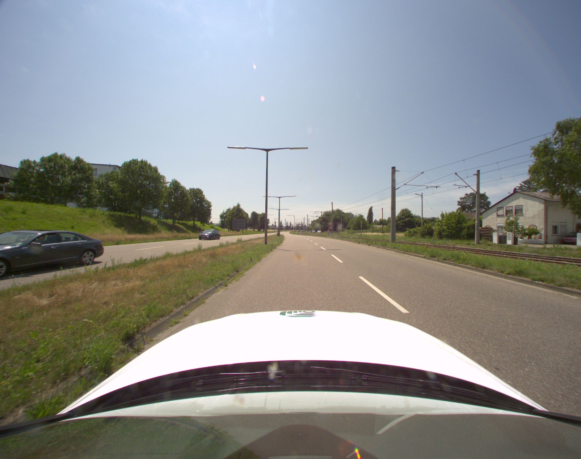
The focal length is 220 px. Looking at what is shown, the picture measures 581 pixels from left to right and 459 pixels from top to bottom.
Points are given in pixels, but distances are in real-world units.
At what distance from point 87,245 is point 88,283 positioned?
213 inches

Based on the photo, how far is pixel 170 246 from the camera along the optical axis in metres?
18.1

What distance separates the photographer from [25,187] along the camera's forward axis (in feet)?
96.8

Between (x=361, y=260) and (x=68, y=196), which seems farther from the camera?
(x=68, y=196)

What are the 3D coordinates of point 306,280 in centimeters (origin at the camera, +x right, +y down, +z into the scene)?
(35, 150, 633)

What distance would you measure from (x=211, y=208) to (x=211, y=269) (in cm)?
5451

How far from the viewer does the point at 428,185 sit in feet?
66.8

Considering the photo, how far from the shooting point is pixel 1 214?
19.7 m

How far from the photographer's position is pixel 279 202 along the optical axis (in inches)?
1890

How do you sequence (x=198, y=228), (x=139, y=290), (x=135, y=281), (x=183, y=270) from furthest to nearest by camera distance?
(x=198, y=228) > (x=183, y=270) > (x=135, y=281) > (x=139, y=290)

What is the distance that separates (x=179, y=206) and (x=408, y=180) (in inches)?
1649

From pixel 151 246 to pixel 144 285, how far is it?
50.5ft

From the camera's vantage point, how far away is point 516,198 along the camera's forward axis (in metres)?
31.0

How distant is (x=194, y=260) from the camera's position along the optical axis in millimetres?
8473

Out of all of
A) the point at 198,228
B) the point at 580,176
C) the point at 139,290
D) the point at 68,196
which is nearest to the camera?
the point at 139,290

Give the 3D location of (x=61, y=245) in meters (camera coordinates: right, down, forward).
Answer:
(-8.70, 0.65, 8.11)

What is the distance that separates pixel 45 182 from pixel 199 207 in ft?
83.5

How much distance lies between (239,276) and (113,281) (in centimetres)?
317

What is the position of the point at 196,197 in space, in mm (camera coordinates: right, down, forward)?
(-24568, -7612, 54470)

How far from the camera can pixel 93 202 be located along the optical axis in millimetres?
34223

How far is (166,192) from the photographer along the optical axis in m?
45.7

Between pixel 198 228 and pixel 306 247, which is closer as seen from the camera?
pixel 306 247

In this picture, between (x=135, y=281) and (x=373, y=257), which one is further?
(x=373, y=257)
